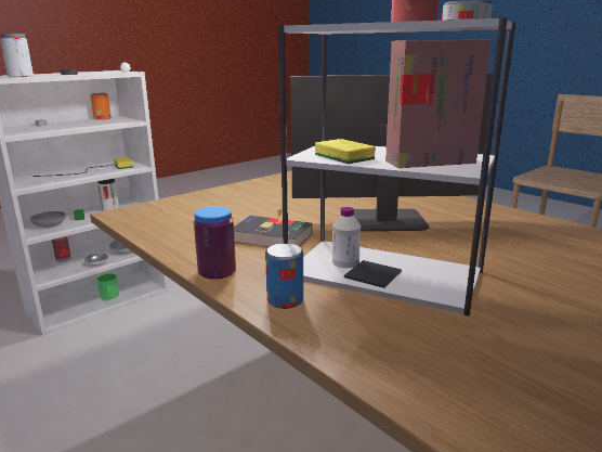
Along the optical axis, the bottle at <345, 240> is offset behind the can at <285, 275> by 151 mm.
The distance between the lens and the book at <271, 231> is 1268 mm.
From the lens, pixel <354, 273> is about 1061 mm away.
Pixel <494, 108> appears at a camera distance of 796 mm.
Looking through the camera, pixel <371, 243> is about 1269 mm away.
From the lens, pixel <68, 257> is about 2201 mm away.
